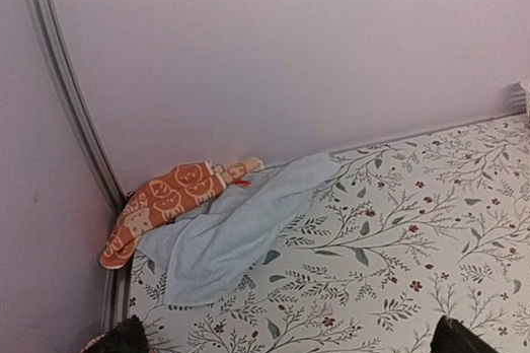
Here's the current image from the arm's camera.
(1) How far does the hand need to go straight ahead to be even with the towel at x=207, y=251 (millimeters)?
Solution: 308 mm
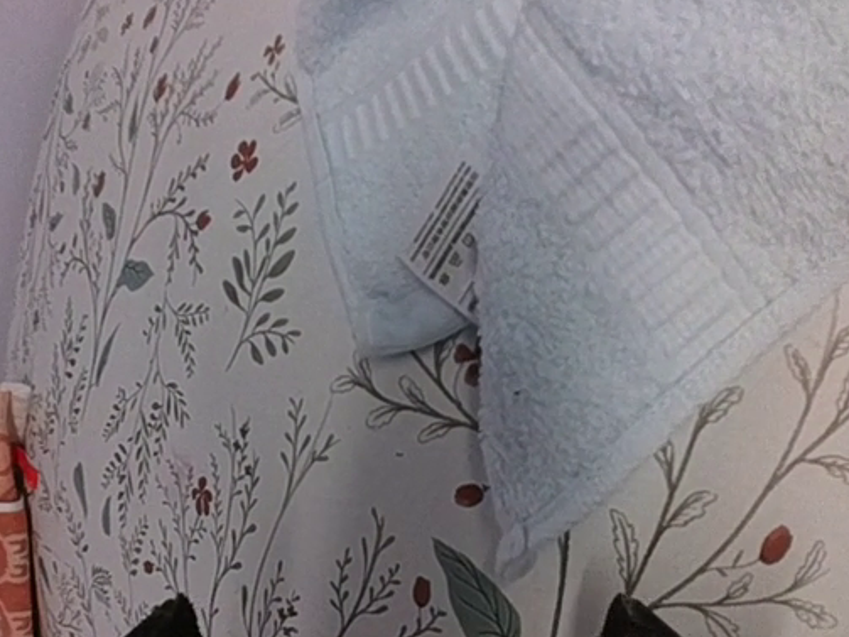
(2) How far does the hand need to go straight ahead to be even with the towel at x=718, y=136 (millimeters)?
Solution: 29 mm
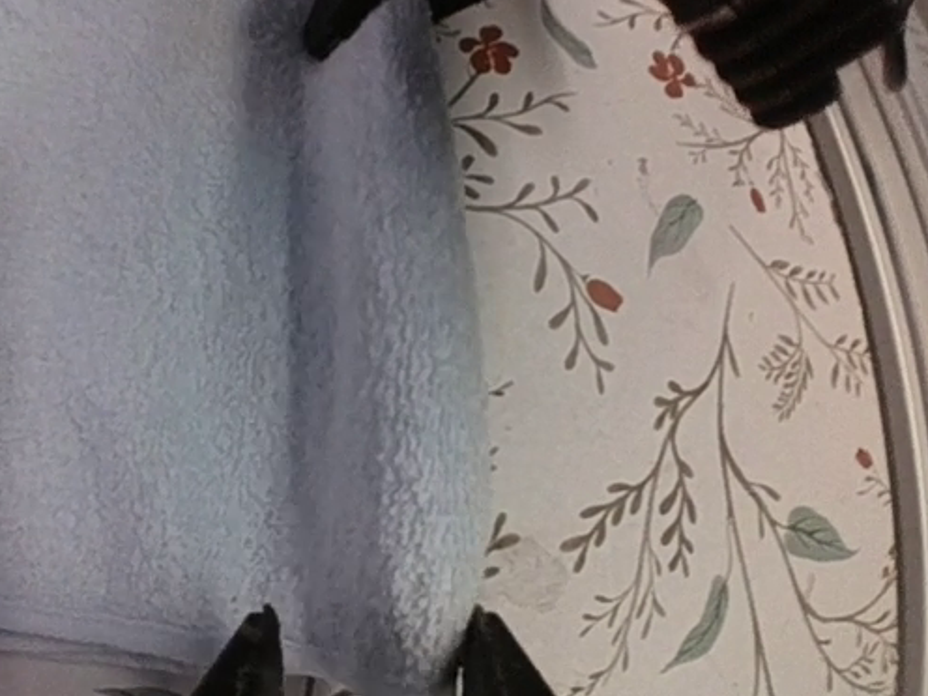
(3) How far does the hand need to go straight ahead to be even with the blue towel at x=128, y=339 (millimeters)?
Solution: 52 mm
